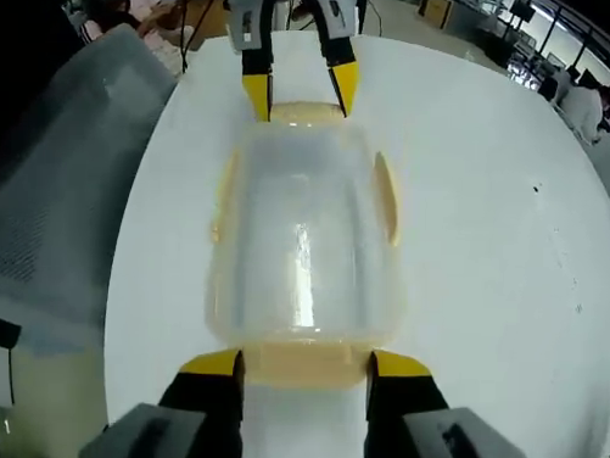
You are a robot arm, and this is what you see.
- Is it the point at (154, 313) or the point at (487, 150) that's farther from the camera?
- The point at (487, 150).
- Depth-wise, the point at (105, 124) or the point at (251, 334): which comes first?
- The point at (251, 334).
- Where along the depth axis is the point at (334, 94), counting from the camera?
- Around 34.8cm.
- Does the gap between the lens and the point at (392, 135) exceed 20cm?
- Yes.
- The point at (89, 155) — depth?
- Around 22.3cm.
